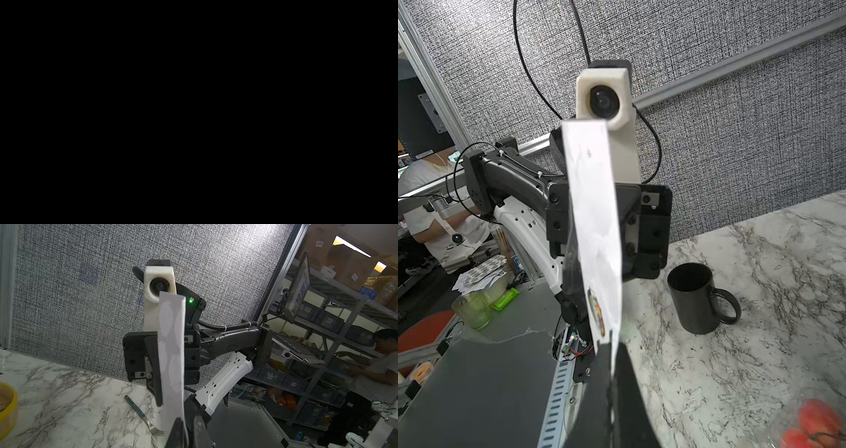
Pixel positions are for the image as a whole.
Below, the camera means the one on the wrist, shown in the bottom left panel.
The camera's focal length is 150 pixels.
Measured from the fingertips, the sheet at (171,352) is 4.7 cm away.
